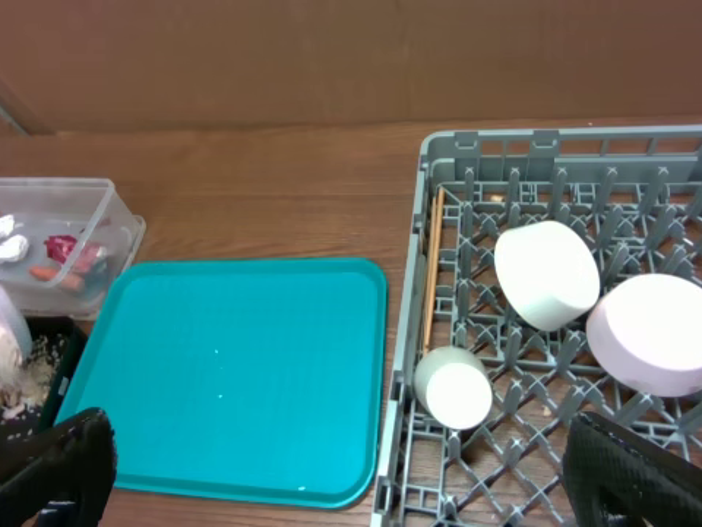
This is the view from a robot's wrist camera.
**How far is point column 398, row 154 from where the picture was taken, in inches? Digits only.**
29.6

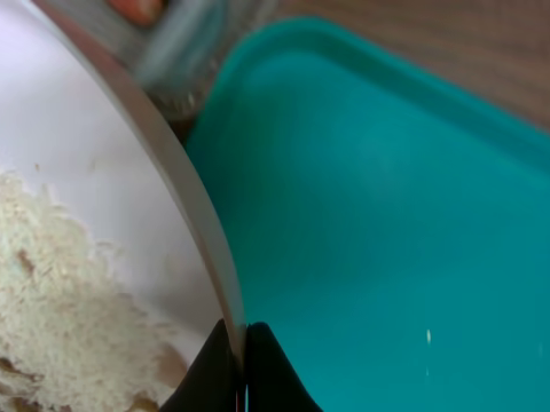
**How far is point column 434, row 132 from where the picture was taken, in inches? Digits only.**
9.1

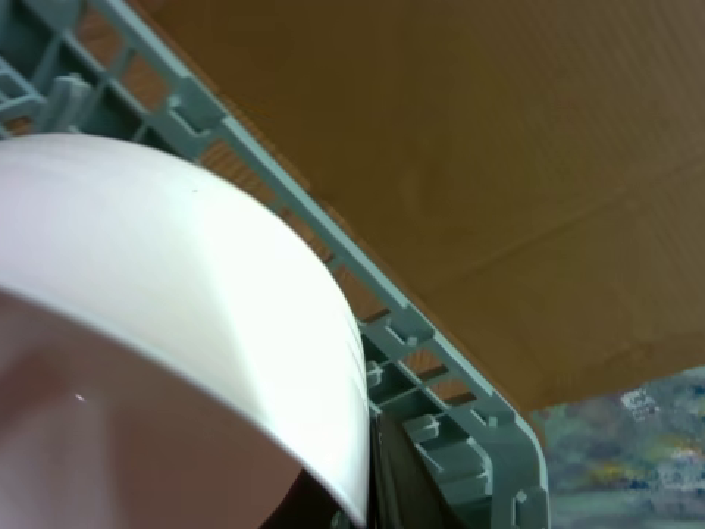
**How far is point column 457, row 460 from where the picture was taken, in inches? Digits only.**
14.2

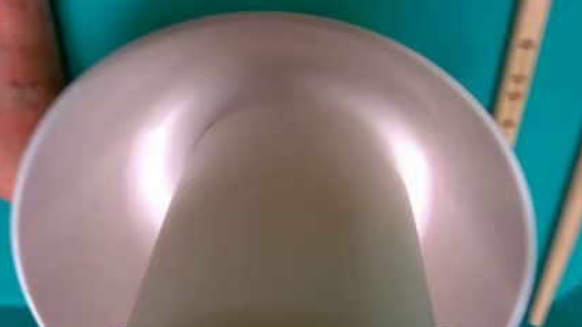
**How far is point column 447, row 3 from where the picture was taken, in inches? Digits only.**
5.1

